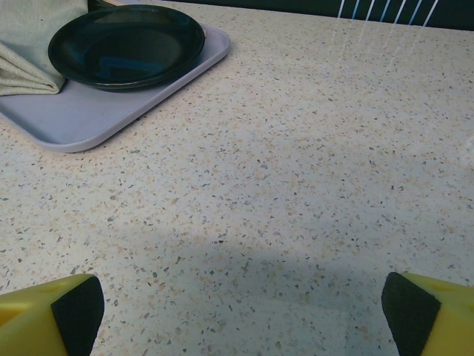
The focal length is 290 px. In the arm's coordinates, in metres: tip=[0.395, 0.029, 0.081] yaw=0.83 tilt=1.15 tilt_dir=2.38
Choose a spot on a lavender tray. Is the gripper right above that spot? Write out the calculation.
Lavender tray: at (96, 119)
Spot straight below the gripper: (237, 337)
Error right in the image ≈ -0.119 m
Error up in the image ≈ 0.164 m
Image right, in the arm's axes = (cos(yaw), sin(yaw)) = (cos(0.83), sin(0.83)) = (0.675, 0.738)
Image up, in the arm's axes = (-sin(yaw), cos(yaw)) = (-0.738, 0.675)
Move = error right × image right + error up × image up = -0.119 × (0.675, 0.738) + 0.164 × (-0.738, 0.675) = (-0.201, 0.023) m
New position = tip + move = (0.395, 0.029) + (-0.201, 0.023) = (0.194, 0.052) m
Length of the move = √((-0.201)² + 0.023²) = 0.202 m
Lined up (within 0.02 m)? 0.202 ≥ 0.02, so no
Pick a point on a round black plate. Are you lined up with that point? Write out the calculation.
Round black plate: at (126, 44)
Spot straight below the gripper: (237, 337)
Error right in the image ≈ -0.115 m
Error up in the image ≈ 0.267 m
Image right, in the arm's axes = (cos(yaw), sin(yaw)) = (cos(0.83), sin(0.83)) = (0.675, 0.738)
Image up, in the arm's axes = (-sin(yaw), cos(yaw)) = (-0.738, 0.675)
Move = error right × image right + error up × image up = -0.115 × (0.675, 0.738) + 0.267 × (-0.738, 0.675) = (-0.275, 0.095) m
New position = tip + move = (0.395, 0.029) + (-0.275, 0.095) = (0.120, 0.124) m
Length of the move = √((-0.275)² + 0.095²) = 0.291 m
Lined up (within 0.02 m)? 0.291 ≥ 0.02, so no
